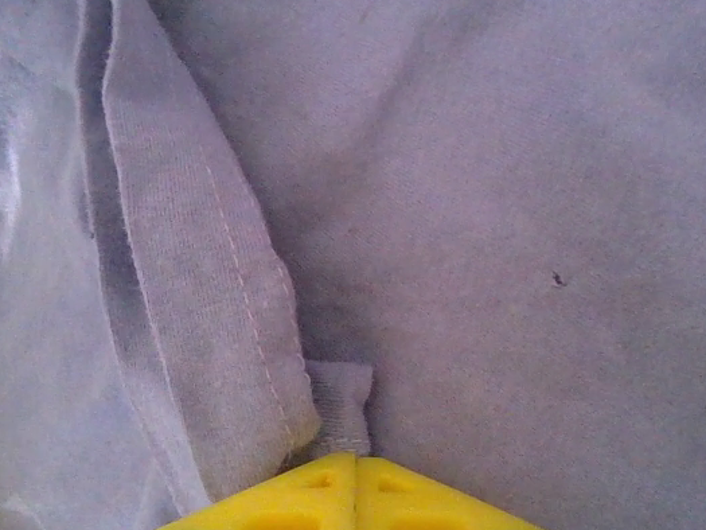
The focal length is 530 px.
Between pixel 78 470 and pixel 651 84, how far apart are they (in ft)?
0.522

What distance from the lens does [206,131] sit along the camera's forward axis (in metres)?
0.103

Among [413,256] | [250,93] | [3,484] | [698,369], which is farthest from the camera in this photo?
[3,484]

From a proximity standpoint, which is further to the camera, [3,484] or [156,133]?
[3,484]

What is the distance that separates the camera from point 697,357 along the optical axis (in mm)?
73

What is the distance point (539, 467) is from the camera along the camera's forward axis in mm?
83

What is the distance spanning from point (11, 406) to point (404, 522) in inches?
5.82

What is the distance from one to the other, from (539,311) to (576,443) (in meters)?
0.021

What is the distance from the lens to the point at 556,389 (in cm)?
8.2

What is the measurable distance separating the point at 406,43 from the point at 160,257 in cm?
5.9

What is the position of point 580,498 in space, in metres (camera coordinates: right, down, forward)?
(0.035, 0.036, 0.080)

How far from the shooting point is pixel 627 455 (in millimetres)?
77

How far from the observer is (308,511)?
0.070 metres

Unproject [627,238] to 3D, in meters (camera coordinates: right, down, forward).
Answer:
(0.040, -0.004, 0.078)

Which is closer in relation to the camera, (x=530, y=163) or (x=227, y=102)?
(x=530, y=163)

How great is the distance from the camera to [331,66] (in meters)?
0.107

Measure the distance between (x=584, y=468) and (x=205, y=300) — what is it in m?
0.067

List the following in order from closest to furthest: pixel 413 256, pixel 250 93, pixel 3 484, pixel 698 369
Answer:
pixel 698 369 < pixel 413 256 < pixel 250 93 < pixel 3 484

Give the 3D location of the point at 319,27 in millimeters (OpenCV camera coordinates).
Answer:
(-7, -48, 109)

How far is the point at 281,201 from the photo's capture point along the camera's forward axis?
0.112 metres

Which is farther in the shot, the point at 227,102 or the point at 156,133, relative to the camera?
the point at 227,102

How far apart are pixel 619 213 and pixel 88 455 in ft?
0.461

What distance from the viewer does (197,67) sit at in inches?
5.02
